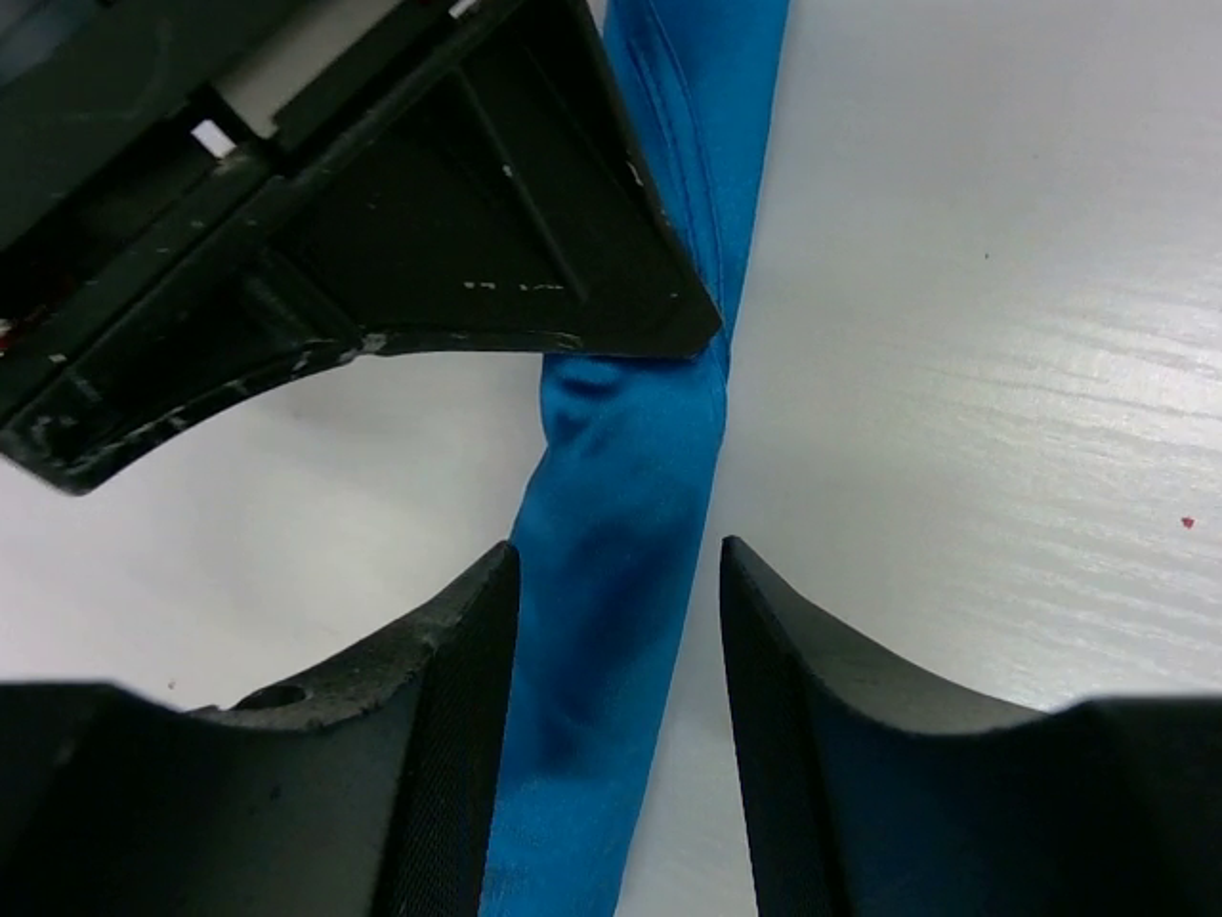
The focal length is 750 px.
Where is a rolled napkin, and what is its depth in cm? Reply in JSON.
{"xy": [631, 459], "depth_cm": 16.3}
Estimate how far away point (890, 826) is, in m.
0.055
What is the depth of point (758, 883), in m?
0.105
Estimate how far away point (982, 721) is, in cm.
6.5
